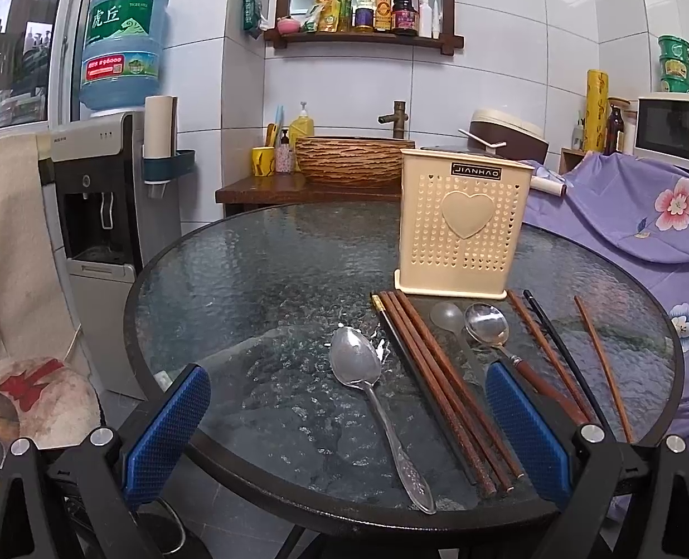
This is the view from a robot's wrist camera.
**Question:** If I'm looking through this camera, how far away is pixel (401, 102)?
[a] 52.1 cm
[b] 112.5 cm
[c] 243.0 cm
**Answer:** b

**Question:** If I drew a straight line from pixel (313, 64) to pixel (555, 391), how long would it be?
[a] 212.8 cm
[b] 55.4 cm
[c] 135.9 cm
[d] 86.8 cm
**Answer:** c

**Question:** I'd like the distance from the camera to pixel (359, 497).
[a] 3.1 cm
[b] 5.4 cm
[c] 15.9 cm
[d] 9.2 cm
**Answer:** c

